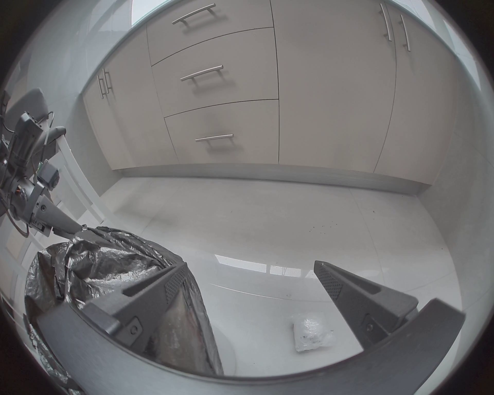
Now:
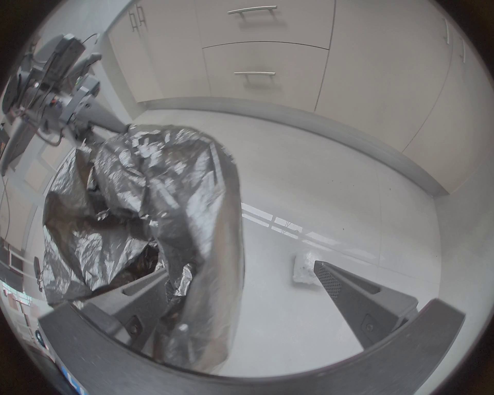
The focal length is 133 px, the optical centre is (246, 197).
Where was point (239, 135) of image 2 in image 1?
[211, 200]
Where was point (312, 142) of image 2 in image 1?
[284, 192]
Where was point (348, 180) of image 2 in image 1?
[329, 221]
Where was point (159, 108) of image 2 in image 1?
[134, 176]
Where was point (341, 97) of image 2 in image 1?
[300, 142]
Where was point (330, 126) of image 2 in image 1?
[297, 171]
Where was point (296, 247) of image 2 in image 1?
[292, 311]
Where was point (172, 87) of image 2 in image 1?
[143, 156]
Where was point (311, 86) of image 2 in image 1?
[270, 139]
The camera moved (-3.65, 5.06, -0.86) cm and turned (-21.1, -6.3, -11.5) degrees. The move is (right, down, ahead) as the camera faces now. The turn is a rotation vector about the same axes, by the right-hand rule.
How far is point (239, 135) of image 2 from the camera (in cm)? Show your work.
In image 1: (211, 200)
Lens distortion: small
With the camera's turn undone = (211, 200) rotated by (21.1, 6.3, 11.5) degrees = (230, 144)
Shift in x = 230 - 239 = -9 px, too small to triangulate
Estimated depth ≈ 51.2 cm
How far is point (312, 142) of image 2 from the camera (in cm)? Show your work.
In image 1: (284, 192)
Lens distortion: too large to triangulate
Estimated depth ≈ 47.2 cm
